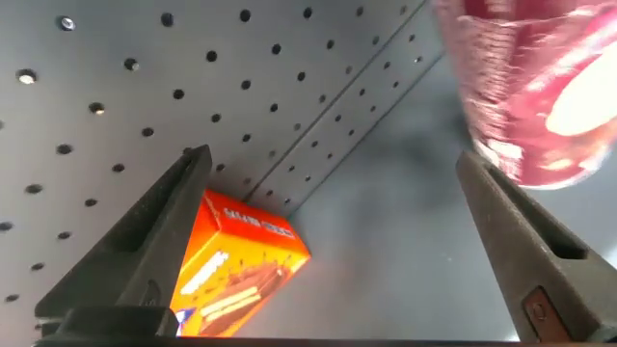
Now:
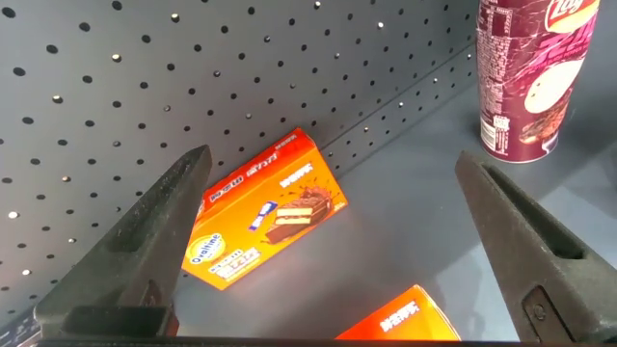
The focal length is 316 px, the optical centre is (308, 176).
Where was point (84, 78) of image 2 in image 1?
out of view
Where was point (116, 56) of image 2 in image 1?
out of view
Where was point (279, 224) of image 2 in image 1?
[212, 319]
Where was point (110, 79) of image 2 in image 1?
out of view
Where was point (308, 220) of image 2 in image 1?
[257, 296]
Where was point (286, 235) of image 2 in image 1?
[231, 322]
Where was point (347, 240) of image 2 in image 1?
[316, 319]
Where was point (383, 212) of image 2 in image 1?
[361, 270]
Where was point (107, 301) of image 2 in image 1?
on the gripper
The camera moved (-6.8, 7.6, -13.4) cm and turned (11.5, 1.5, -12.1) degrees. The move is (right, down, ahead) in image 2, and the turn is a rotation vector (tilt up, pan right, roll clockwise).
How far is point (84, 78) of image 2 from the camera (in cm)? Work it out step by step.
Match in image 1: out of view, so can't triangulate
Depth by eye ~ 21.6 cm
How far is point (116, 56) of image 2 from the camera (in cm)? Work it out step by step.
Match in image 1: out of view, so can't triangulate
Depth by eye ~ 21.8 cm
